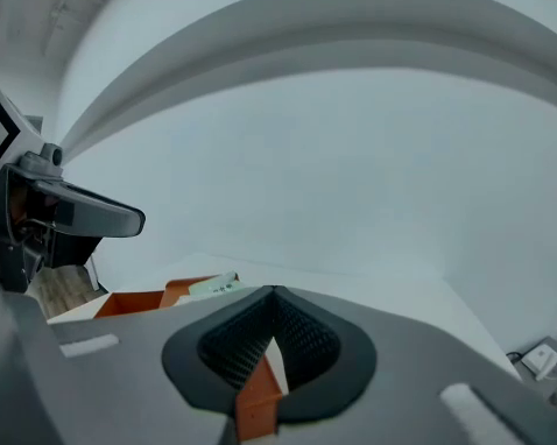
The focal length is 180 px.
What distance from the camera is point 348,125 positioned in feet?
1.261

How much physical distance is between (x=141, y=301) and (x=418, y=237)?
63.3 cm

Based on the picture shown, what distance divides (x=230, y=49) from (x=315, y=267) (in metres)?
0.787

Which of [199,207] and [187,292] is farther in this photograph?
[199,207]

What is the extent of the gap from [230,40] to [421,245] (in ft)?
2.793

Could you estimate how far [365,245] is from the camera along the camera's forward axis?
435 mm

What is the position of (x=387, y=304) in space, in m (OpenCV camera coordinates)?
(0.230, 0.181, 0.329)

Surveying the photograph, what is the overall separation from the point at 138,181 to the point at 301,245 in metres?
0.845

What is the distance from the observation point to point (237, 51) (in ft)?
1.420

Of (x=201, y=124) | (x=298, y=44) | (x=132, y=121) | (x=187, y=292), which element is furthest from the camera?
(x=132, y=121)

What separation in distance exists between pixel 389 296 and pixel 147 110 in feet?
3.834

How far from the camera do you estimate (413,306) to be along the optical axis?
0.304 meters

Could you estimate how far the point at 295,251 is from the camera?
19.95 inches

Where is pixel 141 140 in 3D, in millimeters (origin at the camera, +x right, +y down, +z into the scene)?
(-677, -383, 677)

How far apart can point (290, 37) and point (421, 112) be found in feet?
1.452

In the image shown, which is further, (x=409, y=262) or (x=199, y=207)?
(x=199, y=207)

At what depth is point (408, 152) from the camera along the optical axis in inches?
13.74

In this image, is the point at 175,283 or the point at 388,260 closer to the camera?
the point at 175,283

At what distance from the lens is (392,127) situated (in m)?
0.349

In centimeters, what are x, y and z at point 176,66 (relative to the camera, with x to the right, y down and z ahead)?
(-42.5, -62.0, 49.4)

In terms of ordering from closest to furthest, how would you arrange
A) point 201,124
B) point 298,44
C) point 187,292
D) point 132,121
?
point 187,292
point 298,44
point 201,124
point 132,121

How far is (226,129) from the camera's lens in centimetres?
50.5

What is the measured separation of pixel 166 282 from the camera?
16.42 inches
